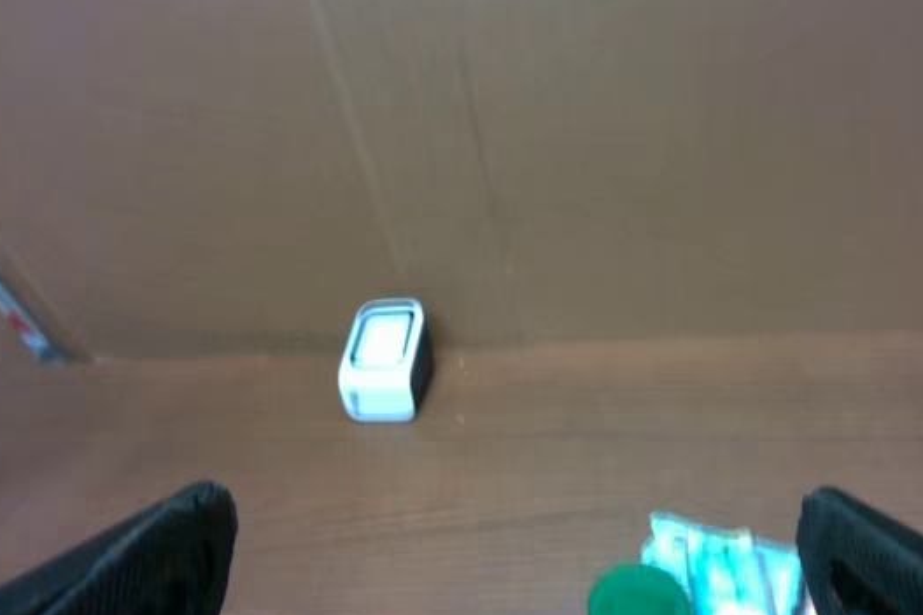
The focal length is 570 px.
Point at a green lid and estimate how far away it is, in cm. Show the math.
Pixel: (636, 596)
Edges: (591, 593), (683, 593)
Apparent span = 683 - 591 = 92 px
Physical span: about 6.0 cm
Distance from the camera = focal length * physical span / apparent span = 570 * 6.0 / 92 = 37.2 cm
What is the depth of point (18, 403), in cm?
84.8
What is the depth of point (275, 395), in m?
0.76
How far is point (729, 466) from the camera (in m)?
0.54
